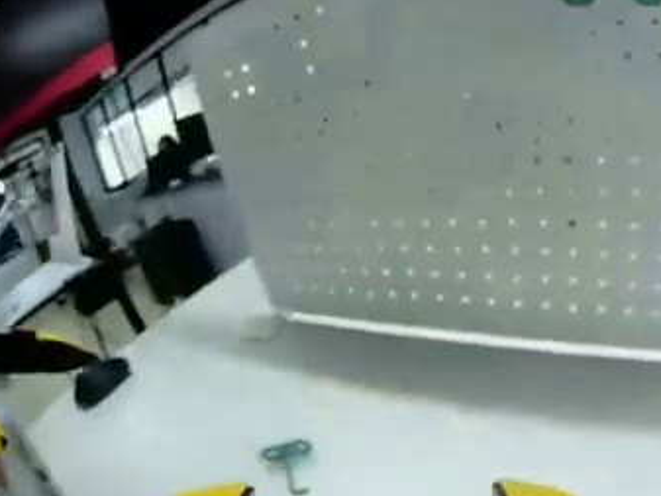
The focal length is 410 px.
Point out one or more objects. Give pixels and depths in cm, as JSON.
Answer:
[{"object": "white perforated mounting plate", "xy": [581, 161], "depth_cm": 25.9}, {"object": "small metal hook", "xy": [289, 457], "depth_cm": 30.8}]

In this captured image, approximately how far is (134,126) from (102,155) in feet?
1.970

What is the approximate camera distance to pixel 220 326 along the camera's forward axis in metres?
0.567

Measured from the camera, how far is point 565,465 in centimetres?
22.3

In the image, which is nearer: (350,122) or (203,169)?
(350,122)

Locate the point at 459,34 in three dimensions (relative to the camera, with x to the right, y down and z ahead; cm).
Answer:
(9.1, -16.2, 27.0)

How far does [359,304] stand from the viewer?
0.452m

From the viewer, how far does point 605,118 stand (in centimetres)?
23.5

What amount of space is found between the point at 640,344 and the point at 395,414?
0.227 metres

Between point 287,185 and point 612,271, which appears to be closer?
point 612,271

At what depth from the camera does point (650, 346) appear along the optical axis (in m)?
0.275

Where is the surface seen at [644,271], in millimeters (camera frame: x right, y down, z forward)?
(243, 12, 258)

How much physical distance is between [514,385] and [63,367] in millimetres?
348

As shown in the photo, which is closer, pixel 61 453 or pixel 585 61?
pixel 585 61

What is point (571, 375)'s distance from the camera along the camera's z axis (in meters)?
0.299

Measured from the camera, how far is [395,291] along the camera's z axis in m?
0.415

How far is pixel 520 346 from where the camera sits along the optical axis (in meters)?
0.355

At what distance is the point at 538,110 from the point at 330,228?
0.234 metres
